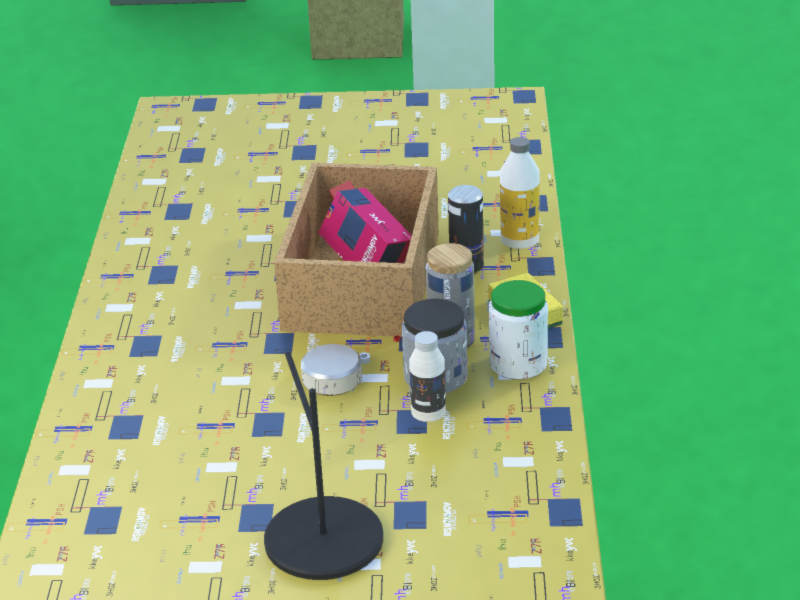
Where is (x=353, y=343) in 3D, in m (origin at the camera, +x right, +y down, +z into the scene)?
(-0.068, 0.063, 2.533)

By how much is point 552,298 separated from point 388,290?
0.25 meters

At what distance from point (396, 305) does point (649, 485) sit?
1.29 m

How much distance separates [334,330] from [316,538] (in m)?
0.47

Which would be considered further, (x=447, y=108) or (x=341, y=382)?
(x=447, y=108)

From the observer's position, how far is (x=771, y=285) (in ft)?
13.98

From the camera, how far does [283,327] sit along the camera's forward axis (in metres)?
2.56

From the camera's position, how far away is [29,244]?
455.4cm

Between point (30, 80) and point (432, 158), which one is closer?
point (432, 158)

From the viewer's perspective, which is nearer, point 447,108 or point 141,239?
point 141,239

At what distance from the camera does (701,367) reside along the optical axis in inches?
156.76

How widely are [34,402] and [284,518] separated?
6.245 feet

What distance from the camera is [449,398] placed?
7.911 ft

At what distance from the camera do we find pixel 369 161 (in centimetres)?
299.8

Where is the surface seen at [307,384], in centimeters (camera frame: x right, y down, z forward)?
(-12.9, 11.8, 243.1)

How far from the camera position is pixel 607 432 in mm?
3791

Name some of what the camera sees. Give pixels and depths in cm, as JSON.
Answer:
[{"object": "box", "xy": [364, 229], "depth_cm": 258.3}, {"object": "bottle", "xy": [427, 379], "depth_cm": 233.0}]

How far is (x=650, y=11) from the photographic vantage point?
5.66 meters
